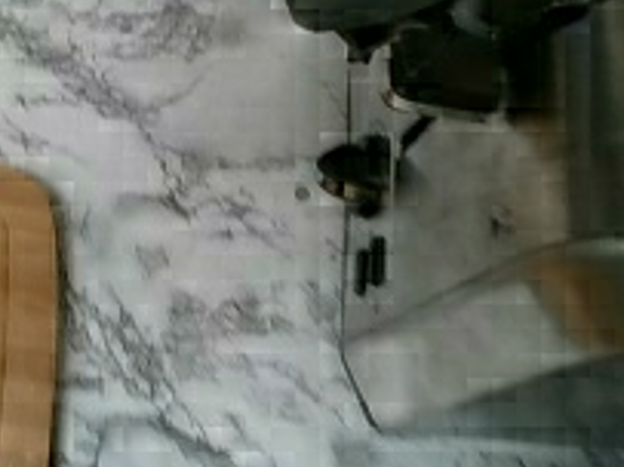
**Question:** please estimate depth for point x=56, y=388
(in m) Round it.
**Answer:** 0.32 m

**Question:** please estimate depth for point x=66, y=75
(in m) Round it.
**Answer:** 0.36 m

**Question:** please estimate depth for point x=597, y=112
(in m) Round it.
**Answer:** 0.21 m

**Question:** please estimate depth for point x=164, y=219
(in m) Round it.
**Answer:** 0.35 m

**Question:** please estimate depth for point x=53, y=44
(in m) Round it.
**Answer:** 0.36 m

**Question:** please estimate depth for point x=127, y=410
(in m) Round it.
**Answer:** 0.33 m

